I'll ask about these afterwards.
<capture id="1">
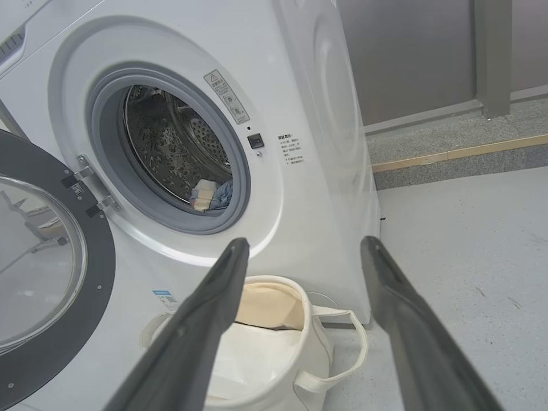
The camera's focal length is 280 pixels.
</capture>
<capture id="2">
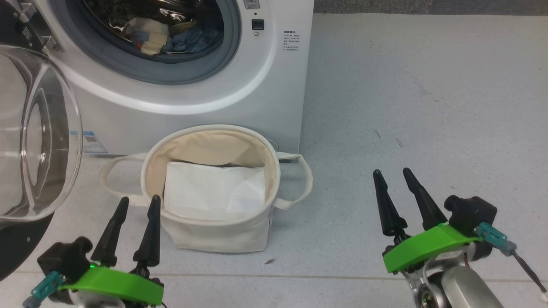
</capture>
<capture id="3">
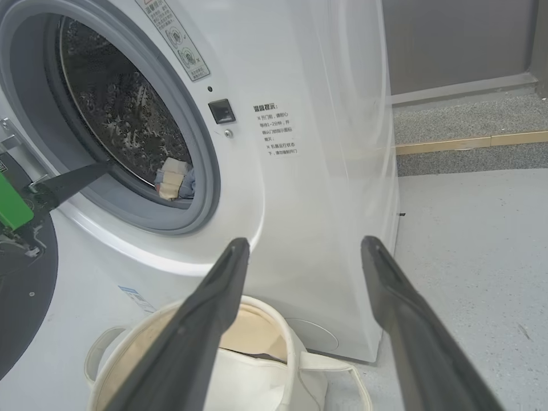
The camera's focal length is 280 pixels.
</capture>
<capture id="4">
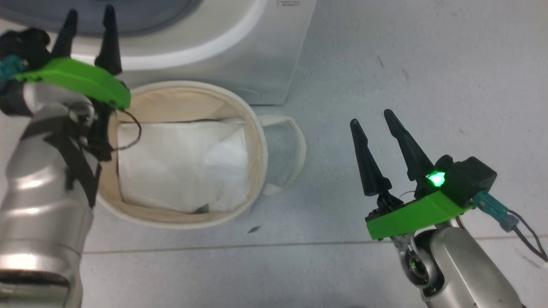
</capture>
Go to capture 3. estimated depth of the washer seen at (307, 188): 10.8 in.
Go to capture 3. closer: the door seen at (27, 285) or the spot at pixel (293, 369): The spot at pixel (293, 369).
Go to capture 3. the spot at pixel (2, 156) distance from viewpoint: 17.7 in.
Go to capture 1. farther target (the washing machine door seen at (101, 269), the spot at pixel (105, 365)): The spot at pixel (105, 365).
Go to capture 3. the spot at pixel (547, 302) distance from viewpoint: 17.8 in.
